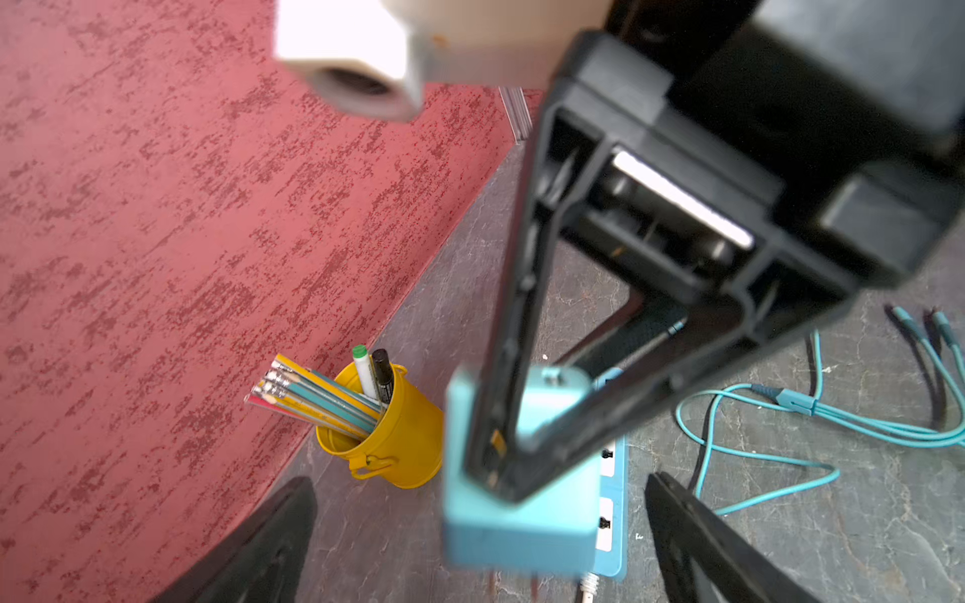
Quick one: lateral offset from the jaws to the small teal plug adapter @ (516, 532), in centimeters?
Taken left-right from the claw, the small teal plug adapter @ (516, 532) is located 0.9 centimeters to the right.

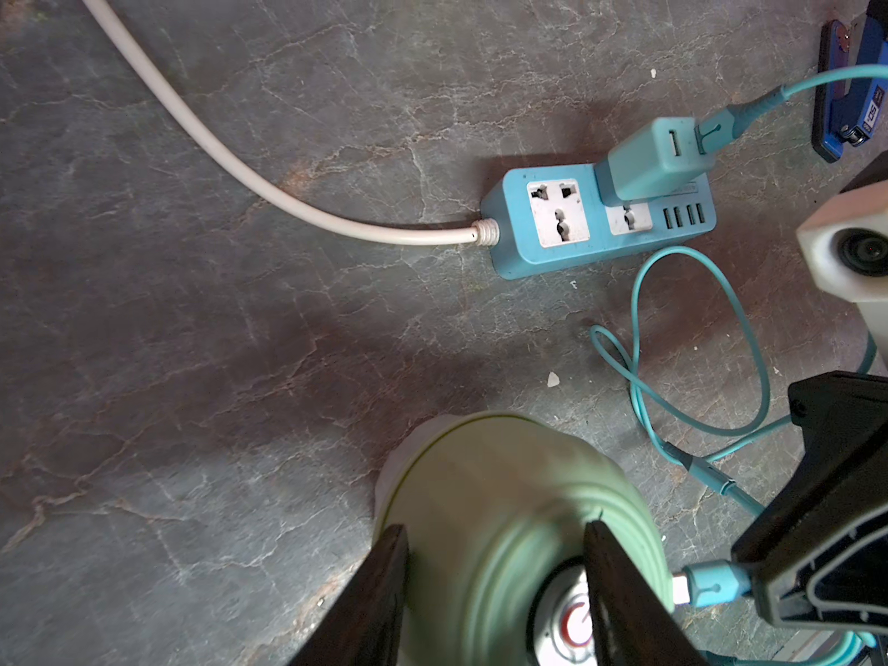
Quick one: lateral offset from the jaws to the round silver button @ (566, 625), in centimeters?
Taken left-right from the claw, the round silver button @ (566, 625) is located 1.7 centimeters to the right.

